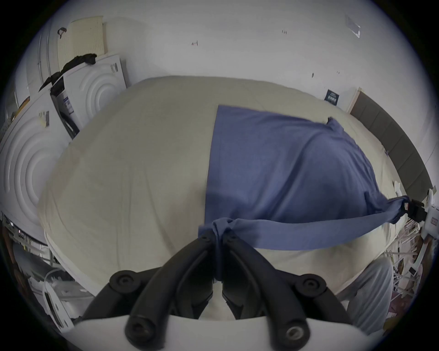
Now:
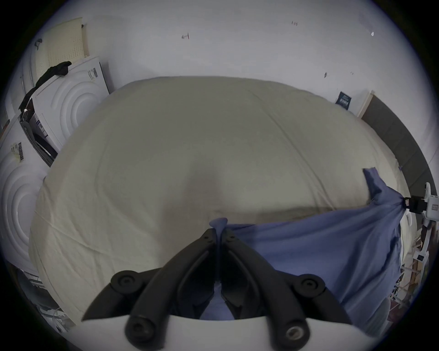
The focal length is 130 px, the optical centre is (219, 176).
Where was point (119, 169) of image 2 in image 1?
[156, 124]
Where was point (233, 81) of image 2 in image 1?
[232, 80]
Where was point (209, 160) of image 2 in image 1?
[217, 119]
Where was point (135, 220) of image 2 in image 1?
[171, 144]
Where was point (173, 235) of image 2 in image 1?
[196, 148]
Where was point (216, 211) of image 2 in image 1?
[221, 139]
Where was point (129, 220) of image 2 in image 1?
[166, 145]
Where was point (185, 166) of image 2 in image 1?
[202, 121]
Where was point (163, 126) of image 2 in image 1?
[184, 104]
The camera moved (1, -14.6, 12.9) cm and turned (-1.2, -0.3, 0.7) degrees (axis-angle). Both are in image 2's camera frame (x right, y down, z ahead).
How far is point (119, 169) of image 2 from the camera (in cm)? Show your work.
In image 1: (156, 124)
Lens distortion: too large to triangulate
Depth ≈ 20.9 cm
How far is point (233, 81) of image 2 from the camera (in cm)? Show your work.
In image 1: (232, 80)
Lens distortion: too large to triangulate
Depth ≈ 53.5 cm
